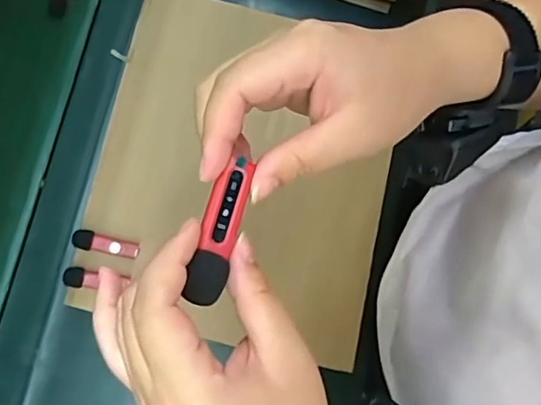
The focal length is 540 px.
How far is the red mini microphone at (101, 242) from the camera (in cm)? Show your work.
Edge pixels: (72, 236), (138, 254)
Physical size parallel to the image plane ≈ 6.8 cm
Apparent size = √((138 - 72)² + (254 - 236)²) = 68 px
Distance from the camera = focal length × physical size / apparent size = 540 × 6.8 / 68 = 54.0 cm
